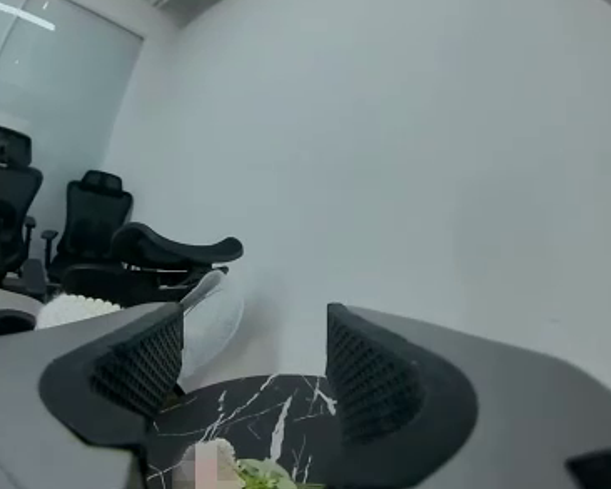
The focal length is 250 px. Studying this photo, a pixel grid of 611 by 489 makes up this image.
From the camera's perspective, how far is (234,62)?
115.4 cm

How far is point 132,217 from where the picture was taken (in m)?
1.701

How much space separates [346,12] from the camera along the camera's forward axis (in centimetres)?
78.6

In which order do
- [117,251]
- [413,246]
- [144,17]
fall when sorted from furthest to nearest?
[144,17], [413,246], [117,251]

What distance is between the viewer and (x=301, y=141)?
2.977ft

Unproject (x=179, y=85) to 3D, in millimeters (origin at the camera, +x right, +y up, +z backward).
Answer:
(-931, 1177, -1487)

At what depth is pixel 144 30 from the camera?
4.674 ft

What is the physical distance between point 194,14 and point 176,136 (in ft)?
4.591

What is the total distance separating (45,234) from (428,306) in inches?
77.97

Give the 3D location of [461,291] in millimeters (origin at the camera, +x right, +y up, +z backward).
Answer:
(401, -132, -641)

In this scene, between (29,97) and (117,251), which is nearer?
(117,251)

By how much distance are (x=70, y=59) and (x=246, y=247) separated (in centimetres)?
210.8

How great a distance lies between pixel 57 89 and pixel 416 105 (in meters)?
2.398

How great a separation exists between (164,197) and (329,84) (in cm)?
121.1

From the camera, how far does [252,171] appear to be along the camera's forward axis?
1.034 m

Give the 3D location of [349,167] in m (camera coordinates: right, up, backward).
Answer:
(0.150, 0.244, -0.807)

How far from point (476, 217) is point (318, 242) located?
1.549 feet

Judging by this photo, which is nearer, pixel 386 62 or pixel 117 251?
pixel 117 251

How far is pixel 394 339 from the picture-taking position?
9.0 cm

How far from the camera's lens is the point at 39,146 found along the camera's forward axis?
1.163 metres

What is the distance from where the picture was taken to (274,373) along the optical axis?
93.8cm

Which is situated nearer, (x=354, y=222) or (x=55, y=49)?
(x=354, y=222)

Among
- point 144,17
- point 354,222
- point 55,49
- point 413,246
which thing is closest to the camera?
point 413,246
